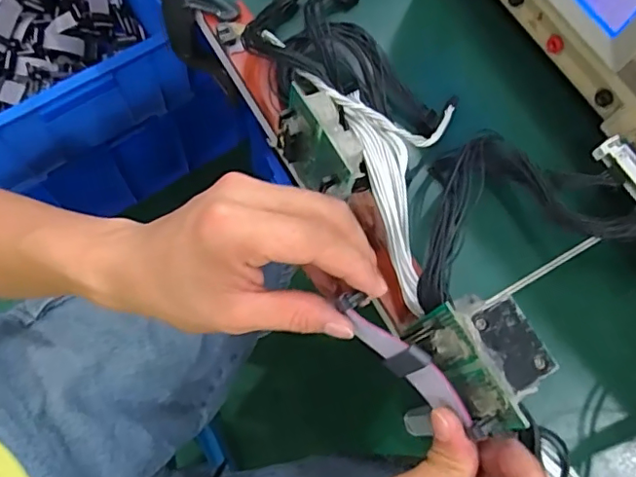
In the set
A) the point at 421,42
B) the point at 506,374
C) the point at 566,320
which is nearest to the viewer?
the point at 506,374

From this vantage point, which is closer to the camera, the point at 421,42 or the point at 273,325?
the point at 273,325

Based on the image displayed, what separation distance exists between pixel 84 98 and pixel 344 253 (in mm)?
605

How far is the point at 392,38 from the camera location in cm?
41.5

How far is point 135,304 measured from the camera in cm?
28.0

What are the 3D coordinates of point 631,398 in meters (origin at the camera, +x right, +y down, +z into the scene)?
(0.190, 0.097, 0.341)

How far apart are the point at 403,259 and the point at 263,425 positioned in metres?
0.774

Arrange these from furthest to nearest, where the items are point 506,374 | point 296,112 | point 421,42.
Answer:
point 421,42, point 296,112, point 506,374

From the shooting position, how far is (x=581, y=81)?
0.376 m

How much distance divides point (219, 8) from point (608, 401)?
0.359 metres

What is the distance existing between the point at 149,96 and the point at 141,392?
1.571ft

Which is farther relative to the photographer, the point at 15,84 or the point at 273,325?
the point at 15,84

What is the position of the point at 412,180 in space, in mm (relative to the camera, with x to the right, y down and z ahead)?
(62, -38, 366)

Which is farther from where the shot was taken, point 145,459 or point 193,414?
point 193,414

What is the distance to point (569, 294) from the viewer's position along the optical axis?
1.154 feet

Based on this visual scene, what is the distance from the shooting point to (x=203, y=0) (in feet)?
1.250

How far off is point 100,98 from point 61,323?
41.0 centimetres

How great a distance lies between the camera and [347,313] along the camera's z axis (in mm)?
274

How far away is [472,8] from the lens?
42.0 cm

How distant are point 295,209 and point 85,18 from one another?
79.6 cm

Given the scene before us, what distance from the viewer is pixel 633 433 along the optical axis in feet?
1.090

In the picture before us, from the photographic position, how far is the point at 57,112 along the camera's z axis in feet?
2.323

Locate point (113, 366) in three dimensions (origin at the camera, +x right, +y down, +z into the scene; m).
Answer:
(-0.174, 0.109, 0.458)
